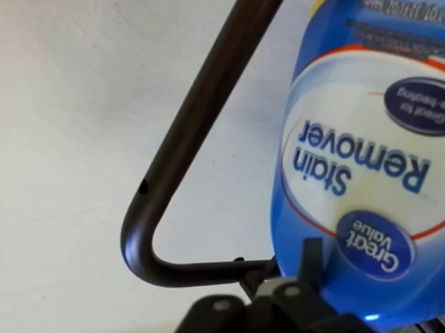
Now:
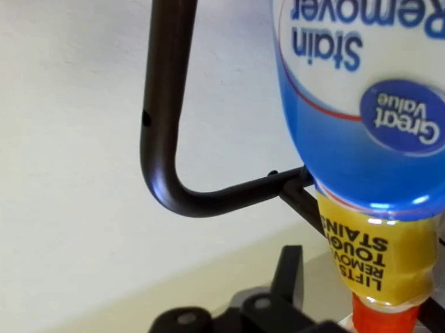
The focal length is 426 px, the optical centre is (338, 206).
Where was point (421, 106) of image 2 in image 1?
[387, 239]
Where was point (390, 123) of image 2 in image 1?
[359, 245]
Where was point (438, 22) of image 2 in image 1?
[414, 179]
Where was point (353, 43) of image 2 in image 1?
[343, 174]
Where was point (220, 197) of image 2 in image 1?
[182, 271]
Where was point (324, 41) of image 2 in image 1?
[320, 166]
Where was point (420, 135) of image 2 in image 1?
[382, 263]
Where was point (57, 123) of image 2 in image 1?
[43, 158]
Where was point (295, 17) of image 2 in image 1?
[301, 140]
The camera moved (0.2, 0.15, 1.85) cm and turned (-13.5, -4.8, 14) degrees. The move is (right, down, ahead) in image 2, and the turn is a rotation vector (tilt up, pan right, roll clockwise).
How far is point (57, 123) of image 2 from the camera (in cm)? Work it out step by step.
Match in image 1: (43, 158)
Lens distortion: small
With the camera's turn undone = (43, 158) rotated by (13.5, 4.8, -14) degrees = (69, 127)
Shift in x = 69 - 57 = 12 px
Pixels from centre = 69 - 338 = -269 px
Depth = (focal length * move right - pixels from centre * move ahead) / shift = (426 * 0.2 - (-269) * 1.85) / 12 = (85.2 - (-497.65)) / 12 = 582.85 / 12 = 48.6 cm
